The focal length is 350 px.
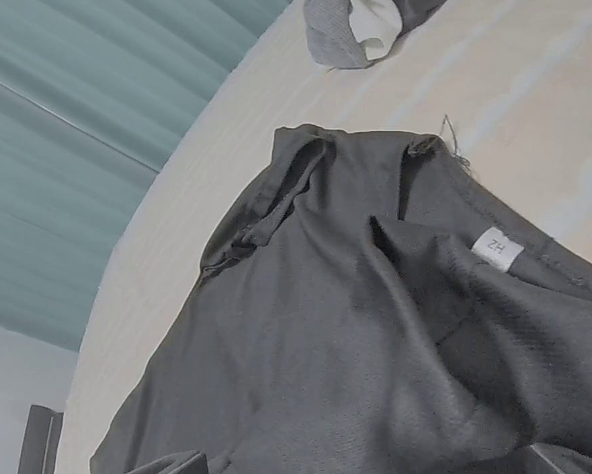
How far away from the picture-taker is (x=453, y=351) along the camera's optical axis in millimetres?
122

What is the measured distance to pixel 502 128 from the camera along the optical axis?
0.16 m

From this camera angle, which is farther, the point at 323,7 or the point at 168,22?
the point at 168,22

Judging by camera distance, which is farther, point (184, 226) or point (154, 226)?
point (154, 226)

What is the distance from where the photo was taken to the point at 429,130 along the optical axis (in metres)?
0.20

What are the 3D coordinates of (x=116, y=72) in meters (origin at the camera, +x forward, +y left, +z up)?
(1.443, 0.808, 0.732)

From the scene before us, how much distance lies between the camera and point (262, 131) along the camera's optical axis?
476 mm

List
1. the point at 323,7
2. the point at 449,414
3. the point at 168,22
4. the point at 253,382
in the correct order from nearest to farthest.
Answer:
the point at 449,414, the point at 253,382, the point at 323,7, the point at 168,22

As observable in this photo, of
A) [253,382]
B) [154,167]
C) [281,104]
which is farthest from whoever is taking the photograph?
[154,167]

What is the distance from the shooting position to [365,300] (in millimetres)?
171

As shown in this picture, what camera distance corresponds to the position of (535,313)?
0.10 m

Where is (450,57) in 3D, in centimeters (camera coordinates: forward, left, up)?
(22.6, -10.7, 13.4)

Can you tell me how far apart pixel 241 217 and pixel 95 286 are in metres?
2.18

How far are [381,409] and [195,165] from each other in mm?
708

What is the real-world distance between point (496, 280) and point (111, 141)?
1.84 m

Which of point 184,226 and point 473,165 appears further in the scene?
point 184,226

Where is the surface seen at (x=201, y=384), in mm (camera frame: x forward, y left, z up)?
(274, 81, -119)

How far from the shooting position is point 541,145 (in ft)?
0.45

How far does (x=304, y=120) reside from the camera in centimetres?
37.6

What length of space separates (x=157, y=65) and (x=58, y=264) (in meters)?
1.29

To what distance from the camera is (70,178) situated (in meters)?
1.67

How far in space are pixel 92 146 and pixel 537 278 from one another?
6.245ft

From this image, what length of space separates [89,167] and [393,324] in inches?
74.90
